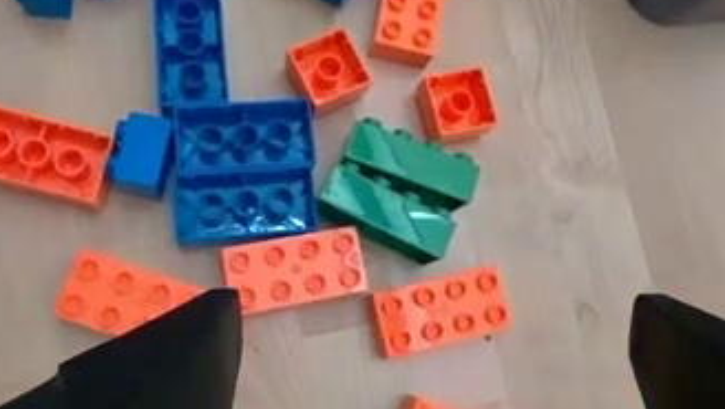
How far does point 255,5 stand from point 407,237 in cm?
14.5

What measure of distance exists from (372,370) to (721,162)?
230 millimetres

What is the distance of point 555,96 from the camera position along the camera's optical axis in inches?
15.20

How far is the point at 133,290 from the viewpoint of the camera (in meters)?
0.309

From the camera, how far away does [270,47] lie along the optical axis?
361 mm

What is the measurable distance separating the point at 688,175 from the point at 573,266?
8.9cm

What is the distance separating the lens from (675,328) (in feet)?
0.306

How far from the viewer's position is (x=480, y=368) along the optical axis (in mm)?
352

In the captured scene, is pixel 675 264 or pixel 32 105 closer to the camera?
pixel 32 105

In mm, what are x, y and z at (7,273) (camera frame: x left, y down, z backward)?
(158, 31, -321)

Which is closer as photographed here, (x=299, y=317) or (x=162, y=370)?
(x=162, y=370)

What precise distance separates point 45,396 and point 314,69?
0.290 metres

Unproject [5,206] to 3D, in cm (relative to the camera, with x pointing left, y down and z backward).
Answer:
(16.2, 0.1, -32.6)

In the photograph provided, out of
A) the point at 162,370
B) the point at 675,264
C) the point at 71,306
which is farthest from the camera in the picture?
the point at 675,264

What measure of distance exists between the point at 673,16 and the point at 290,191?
0.242 metres

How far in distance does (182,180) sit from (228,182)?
0.020 m

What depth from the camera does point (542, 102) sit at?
15.13 inches

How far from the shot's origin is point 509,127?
1.240ft

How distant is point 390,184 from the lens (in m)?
0.335

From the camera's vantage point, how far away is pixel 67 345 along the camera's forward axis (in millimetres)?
320

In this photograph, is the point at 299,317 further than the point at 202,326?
Yes

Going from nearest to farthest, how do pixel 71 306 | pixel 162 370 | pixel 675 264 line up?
pixel 162 370, pixel 71 306, pixel 675 264

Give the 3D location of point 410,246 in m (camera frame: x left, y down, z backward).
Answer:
(-0.022, 0.019, -0.331)
